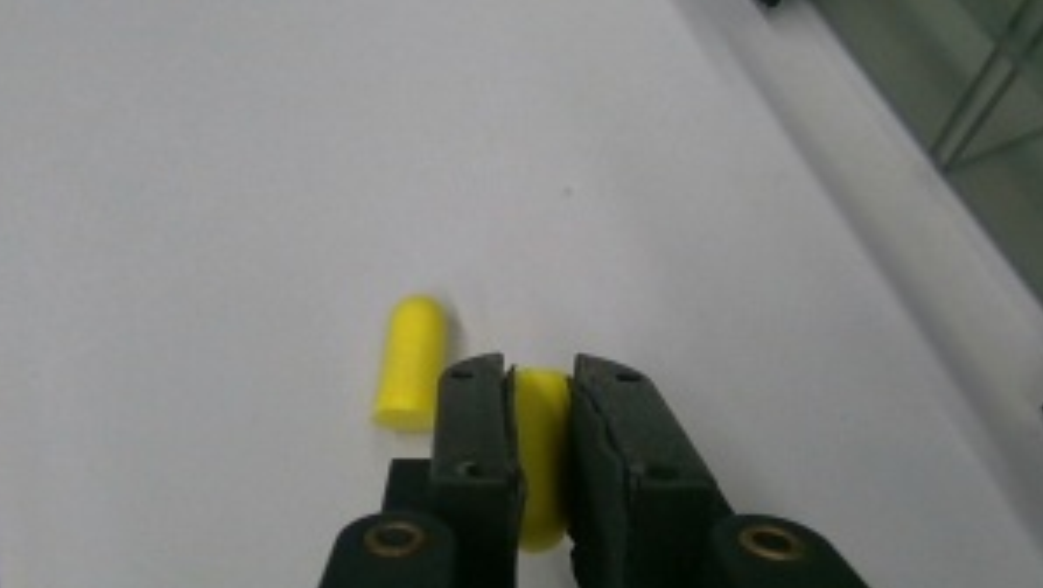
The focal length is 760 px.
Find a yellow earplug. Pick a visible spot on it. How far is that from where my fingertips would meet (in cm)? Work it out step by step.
Where the fingertips would meet: pixel (521, 404), depth ~ 11.2 cm
Yellow earplug: pixel (414, 365), depth ~ 13.3 cm
Forward = object depth - fingertip depth = 13.3 - 11.2 = 2.1 cm
Right of the fingertips ~ -1.7 cm
Down from the fingertips ~ -0.6 cm
Straight-line distance = sqrt(forward**2 + right**2 + down**2) = sqrt(2.1**2 + (-1.7)**2 + (-0.6)**2) = 2.8 cm
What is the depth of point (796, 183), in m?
0.14
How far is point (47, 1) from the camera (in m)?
0.20
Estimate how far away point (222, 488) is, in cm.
14.4
